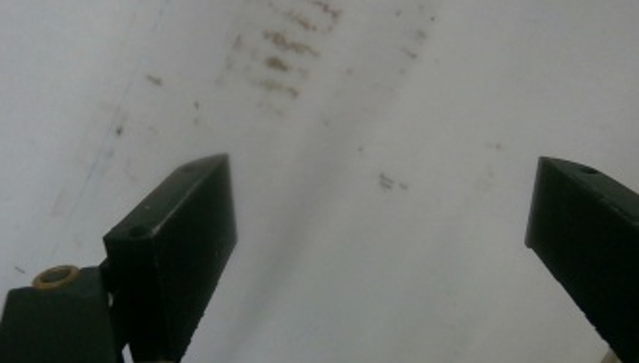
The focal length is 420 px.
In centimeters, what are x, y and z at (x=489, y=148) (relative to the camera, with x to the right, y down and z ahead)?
(8.8, -1.7, 20.8)

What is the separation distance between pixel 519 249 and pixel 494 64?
99 mm

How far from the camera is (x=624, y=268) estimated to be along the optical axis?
7.0cm

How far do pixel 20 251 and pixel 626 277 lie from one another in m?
0.262

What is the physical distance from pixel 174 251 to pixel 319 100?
0.460 ft

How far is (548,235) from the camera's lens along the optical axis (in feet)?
0.309

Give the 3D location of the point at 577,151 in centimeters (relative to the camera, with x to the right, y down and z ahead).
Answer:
(13.4, -1.5, 20.8)

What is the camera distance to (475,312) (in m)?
0.226

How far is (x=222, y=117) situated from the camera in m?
0.208

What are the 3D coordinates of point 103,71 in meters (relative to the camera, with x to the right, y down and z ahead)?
(-0.105, -0.054, 0.206)

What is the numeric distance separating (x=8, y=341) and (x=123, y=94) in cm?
17.3

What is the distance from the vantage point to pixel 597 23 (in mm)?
194

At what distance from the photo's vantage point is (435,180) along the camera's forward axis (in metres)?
0.212

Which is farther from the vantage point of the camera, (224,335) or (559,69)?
(224,335)

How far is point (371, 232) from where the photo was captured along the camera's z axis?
0.716ft

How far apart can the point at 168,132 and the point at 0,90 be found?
8.4 centimetres

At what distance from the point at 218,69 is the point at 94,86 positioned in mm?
62

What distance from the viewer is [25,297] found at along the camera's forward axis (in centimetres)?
6.6

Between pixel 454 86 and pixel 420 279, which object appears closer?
pixel 454 86

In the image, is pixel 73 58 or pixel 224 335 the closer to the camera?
pixel 73 58

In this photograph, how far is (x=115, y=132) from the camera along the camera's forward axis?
0.211m
